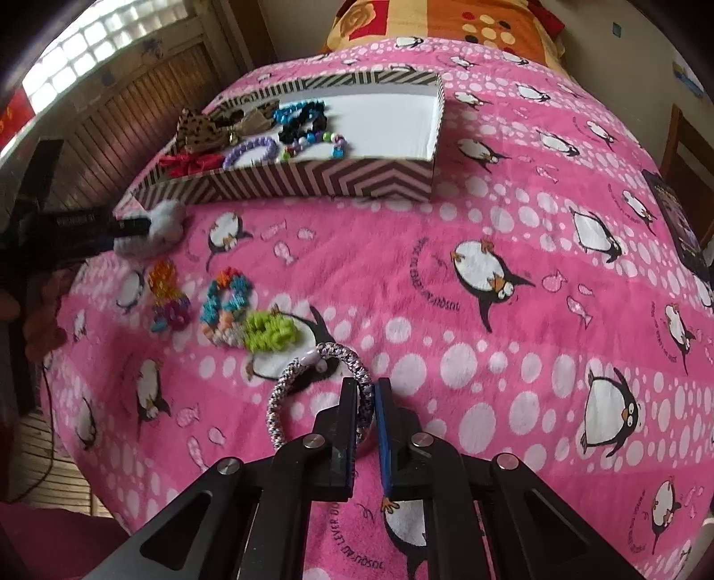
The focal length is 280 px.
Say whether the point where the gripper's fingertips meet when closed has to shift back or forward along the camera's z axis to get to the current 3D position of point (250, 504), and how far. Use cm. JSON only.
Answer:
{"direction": "back", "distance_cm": 6.8}

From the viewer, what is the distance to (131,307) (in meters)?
0.186

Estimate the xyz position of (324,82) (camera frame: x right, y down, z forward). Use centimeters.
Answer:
(-4.6, -31.3, 26.6)

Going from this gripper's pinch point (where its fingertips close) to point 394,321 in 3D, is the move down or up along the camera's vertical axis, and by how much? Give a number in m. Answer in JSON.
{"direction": "up", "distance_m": 0.034}

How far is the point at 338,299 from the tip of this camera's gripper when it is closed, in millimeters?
55

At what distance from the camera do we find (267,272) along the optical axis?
171mm

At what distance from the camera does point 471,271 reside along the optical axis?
150 millimetres

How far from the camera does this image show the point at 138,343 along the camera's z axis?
16.8 centimetres

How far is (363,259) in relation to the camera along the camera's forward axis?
0.164m

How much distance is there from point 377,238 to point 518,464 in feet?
0.480

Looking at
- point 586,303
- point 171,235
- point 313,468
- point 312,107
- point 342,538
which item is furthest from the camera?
point 312,107

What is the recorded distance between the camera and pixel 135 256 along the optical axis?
19.7 centimetres

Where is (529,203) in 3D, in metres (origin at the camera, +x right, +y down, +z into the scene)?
(0.130, -0.087, 0.168)

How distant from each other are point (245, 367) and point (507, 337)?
0.145m

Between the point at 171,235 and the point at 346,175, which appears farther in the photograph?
the point at 171,235

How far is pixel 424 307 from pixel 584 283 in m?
0.114

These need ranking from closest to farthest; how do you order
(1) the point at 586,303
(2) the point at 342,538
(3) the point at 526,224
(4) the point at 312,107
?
1. (2) the point at 342,538
2. (1) the point at 586,303
3. (3) the point at 526,224
4. (4) the point at 312,107

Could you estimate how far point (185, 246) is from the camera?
20.1cm

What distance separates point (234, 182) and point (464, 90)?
323 millimetres

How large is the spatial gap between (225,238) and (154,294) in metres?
0.079

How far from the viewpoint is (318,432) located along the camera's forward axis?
0.089 meters

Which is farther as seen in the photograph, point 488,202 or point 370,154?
point 370,154

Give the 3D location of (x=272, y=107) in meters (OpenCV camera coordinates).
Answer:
(-0.109, -0.263, 0.259)

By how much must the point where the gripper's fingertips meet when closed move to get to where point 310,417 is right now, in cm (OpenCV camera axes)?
(-2.6, 1.4, 0.0)

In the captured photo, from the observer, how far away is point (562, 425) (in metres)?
0.106

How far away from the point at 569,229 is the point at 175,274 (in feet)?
1.026

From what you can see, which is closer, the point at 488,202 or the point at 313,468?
the point at 313,468
